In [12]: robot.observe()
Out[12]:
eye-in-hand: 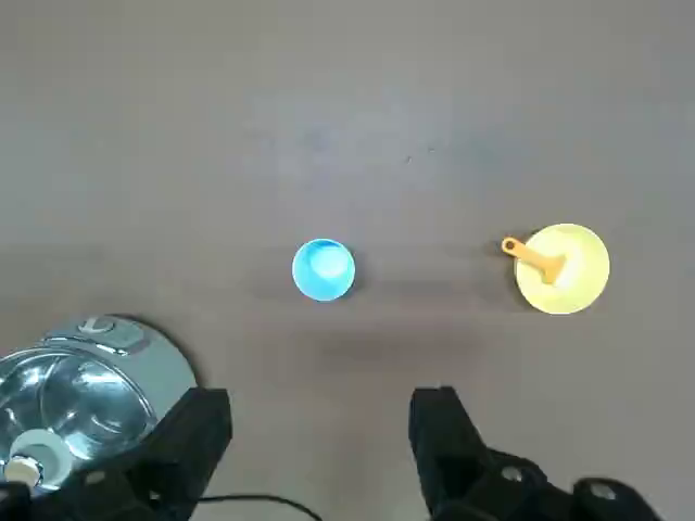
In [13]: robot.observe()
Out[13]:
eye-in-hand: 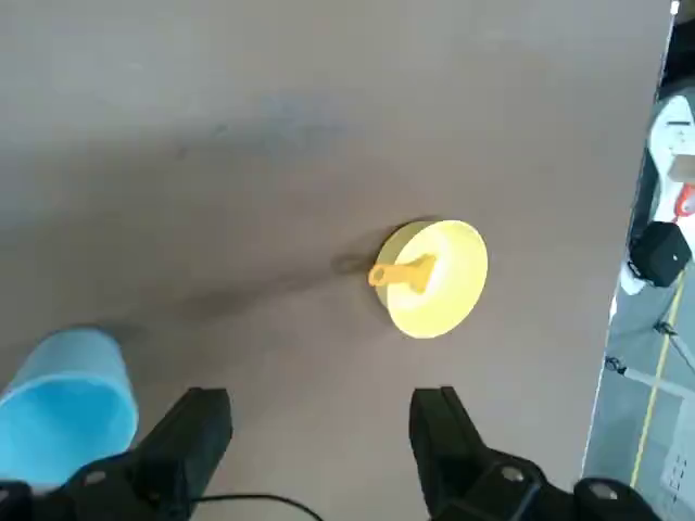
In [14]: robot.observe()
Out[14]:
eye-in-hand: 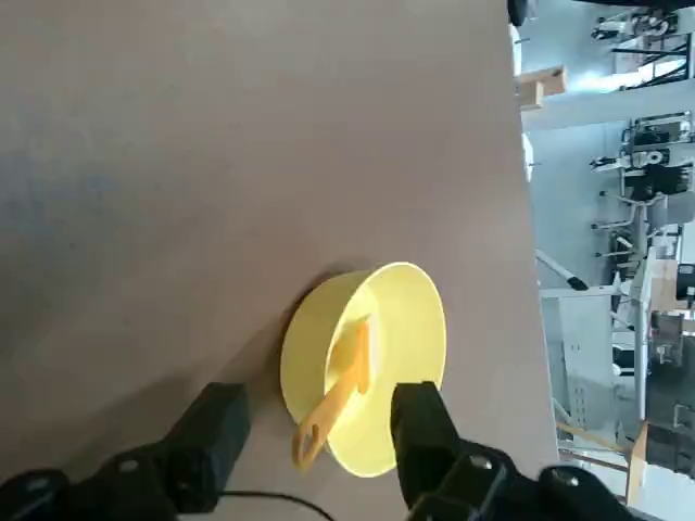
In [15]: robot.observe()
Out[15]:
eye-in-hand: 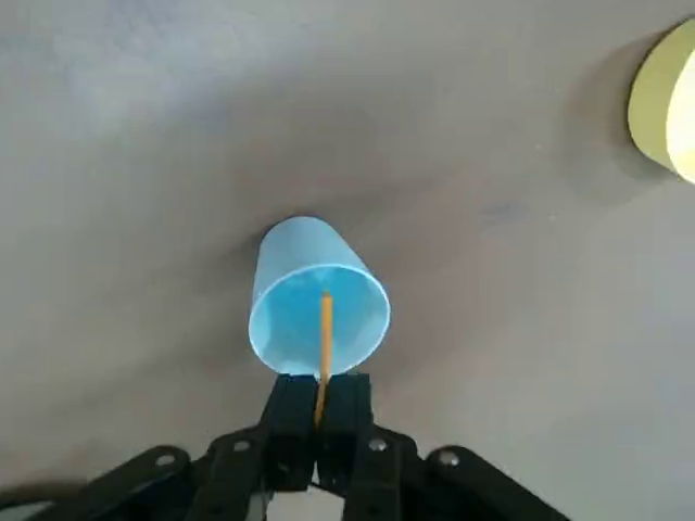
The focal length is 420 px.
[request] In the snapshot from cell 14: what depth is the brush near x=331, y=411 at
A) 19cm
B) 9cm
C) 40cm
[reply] A)
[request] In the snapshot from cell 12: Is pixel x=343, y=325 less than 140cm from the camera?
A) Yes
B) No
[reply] A)
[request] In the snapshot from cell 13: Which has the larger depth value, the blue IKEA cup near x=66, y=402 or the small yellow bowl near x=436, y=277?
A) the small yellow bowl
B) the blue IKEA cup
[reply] A)
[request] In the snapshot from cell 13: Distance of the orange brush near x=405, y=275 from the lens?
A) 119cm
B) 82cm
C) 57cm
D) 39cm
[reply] D)
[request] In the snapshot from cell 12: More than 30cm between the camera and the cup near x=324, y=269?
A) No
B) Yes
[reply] B)
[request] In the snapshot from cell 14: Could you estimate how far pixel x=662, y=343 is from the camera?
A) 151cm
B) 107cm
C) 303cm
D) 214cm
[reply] D)
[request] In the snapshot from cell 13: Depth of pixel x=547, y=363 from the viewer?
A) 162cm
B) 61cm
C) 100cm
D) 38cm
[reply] B)
